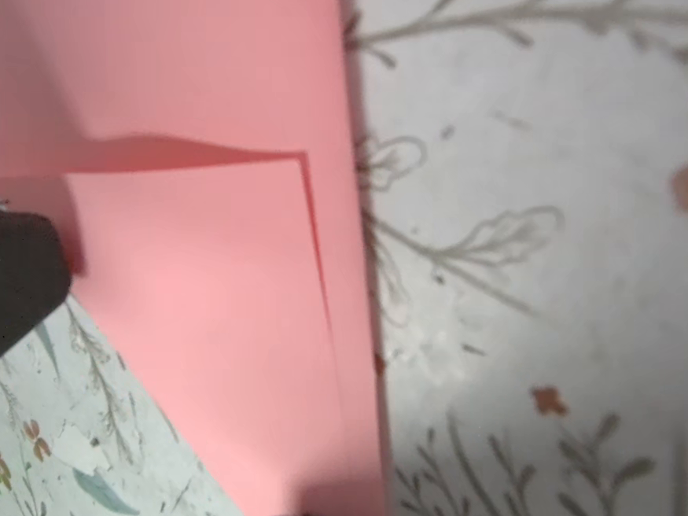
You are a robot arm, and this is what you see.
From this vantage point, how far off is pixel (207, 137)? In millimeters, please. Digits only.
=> 82
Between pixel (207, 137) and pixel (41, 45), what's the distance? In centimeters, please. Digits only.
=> 4.9
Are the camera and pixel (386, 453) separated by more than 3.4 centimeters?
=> yes
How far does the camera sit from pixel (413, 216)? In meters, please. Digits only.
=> 0.071
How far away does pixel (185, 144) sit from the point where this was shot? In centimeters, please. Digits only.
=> 8.4
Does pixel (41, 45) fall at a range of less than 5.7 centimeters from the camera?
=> no
